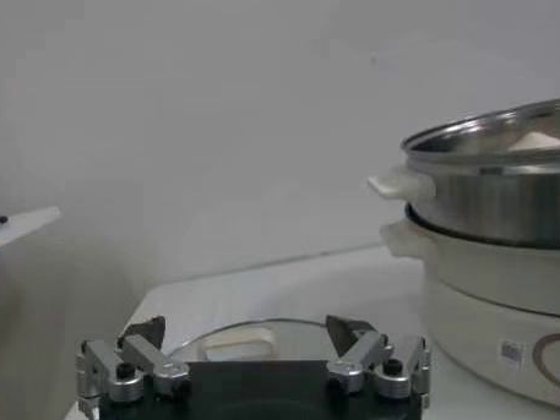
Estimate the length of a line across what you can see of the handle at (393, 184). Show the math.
Physical size: about 6.3 cm
Edge pixels: (369, 184), (434, 184)
Size in pixels = 434 - 369 = 65 px
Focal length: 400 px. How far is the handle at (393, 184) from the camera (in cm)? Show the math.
Depth = focal length * physical size / size in pixels = 400 * 6.3 / 65 = 38.8 cm
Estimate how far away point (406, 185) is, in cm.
36.9
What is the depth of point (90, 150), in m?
0.758
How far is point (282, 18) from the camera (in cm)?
66.4
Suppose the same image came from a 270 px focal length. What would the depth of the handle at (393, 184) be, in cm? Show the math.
Depth = focal length * physical size / size in pixels = 270 * 6.3 / 65 = 26.2 cm
